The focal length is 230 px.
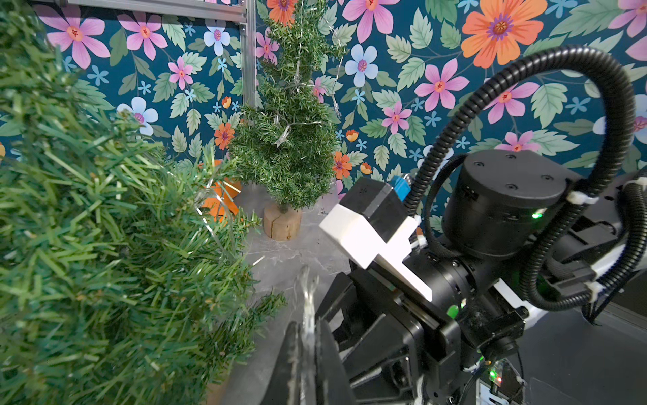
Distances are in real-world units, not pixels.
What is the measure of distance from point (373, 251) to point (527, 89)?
1.785ft

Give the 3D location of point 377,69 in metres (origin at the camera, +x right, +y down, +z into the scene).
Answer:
(0.162, -0.311, 0.558)

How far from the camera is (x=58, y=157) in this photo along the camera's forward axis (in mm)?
110

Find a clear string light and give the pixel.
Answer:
(307, 298)

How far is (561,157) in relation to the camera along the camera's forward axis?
454 millimetres

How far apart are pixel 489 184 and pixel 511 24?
18.84 inches

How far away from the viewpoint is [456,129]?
0.381 feet

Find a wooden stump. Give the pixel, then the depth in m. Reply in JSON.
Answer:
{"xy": [282, 222], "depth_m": 0.527}

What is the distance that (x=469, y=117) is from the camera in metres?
0.113

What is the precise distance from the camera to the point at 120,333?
5.44 inches

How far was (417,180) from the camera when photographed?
134 millimetres

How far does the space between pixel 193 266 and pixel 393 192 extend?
0.152 meters

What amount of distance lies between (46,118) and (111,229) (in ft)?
0.184

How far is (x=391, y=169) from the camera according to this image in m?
0.658

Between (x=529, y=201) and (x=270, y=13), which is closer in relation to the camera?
(x=529, y=201)

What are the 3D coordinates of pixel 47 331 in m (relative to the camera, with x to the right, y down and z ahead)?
(-0.137, 0.062, 0.116)

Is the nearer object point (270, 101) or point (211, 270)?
point (211, 270)

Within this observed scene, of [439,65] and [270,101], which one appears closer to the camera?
[270,101]

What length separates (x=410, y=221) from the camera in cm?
13.9
